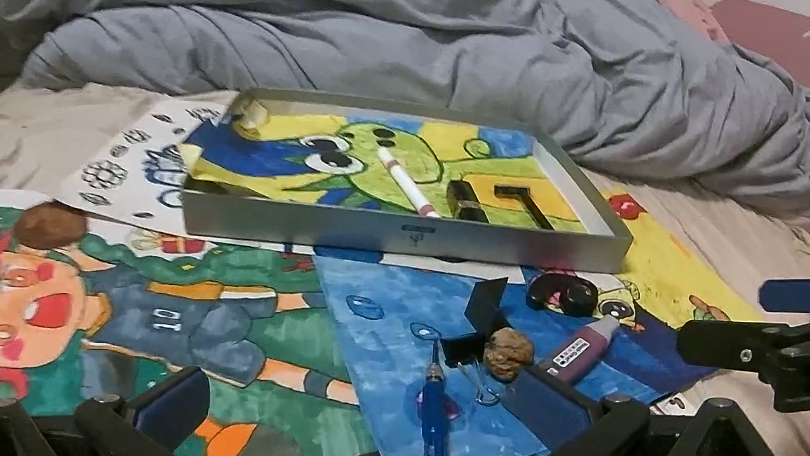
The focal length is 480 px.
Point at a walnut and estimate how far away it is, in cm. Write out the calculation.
Position in the image: (510, 350)
Endpoints: (489, 371), (524, 335)
Span in the image = √((524 - 489)² + (371 - 335)²) = 50 px
Physical span ≈ 2.8 cm
Distance = focal length · physical span / span in the image = 480 · 2.8 / 50 = 26.9 cm
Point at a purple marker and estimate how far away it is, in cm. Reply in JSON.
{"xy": [580, 352], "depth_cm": 25.8}
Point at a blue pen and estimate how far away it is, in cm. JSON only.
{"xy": [432, 399], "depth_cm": 23.3}
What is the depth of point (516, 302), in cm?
31.9
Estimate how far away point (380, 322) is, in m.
0.285
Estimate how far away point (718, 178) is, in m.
0.555
